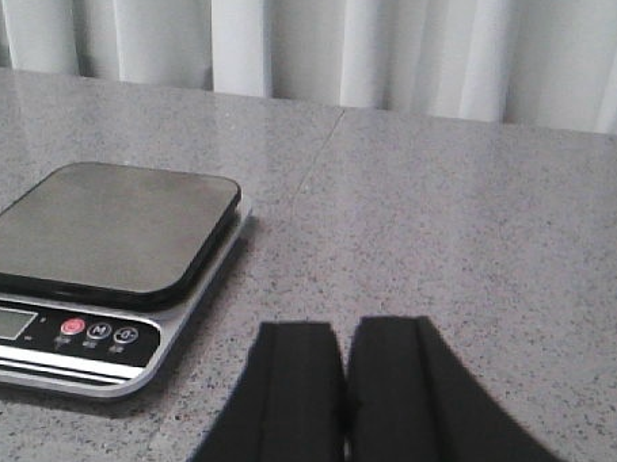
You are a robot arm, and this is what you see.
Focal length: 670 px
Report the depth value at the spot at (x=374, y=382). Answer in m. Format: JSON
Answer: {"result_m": 0.094}
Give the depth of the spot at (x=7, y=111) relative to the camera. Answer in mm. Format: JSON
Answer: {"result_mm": 656}
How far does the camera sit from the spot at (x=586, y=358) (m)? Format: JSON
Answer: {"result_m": 0.382}
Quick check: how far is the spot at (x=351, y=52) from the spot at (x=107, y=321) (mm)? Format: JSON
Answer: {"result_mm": 446}
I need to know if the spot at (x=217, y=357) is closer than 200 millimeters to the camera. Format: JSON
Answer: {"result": false}
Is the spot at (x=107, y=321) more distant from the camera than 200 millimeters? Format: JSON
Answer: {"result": true}
